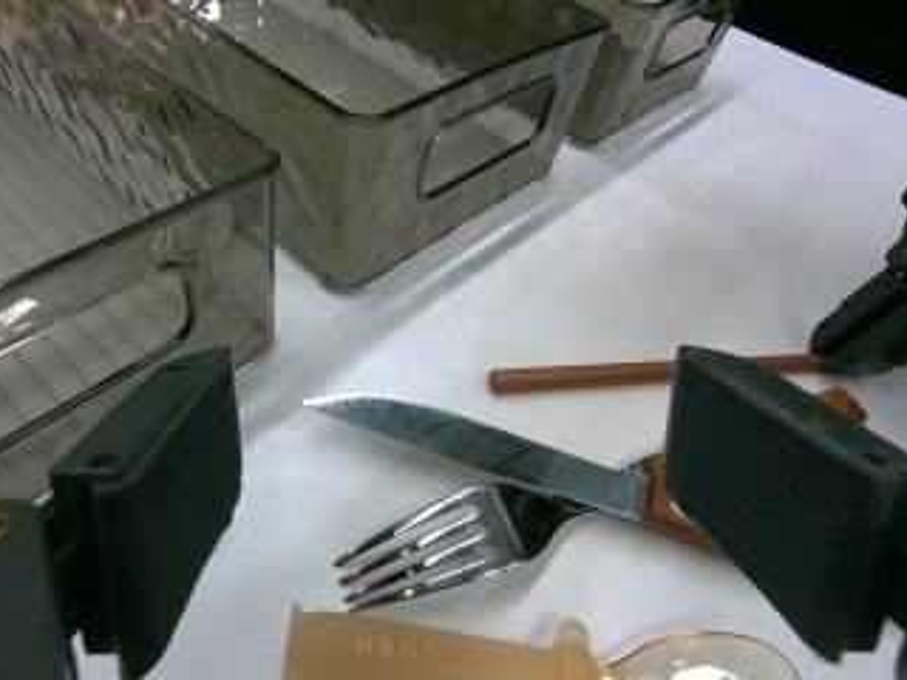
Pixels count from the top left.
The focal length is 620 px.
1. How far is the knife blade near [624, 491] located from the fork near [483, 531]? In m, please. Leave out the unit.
0.049
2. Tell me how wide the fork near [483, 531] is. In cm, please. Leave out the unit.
2.2
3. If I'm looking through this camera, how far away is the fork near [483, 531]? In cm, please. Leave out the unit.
16.8
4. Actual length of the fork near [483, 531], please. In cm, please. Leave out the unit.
7.0
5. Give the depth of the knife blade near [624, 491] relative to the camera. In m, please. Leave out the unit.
0.185
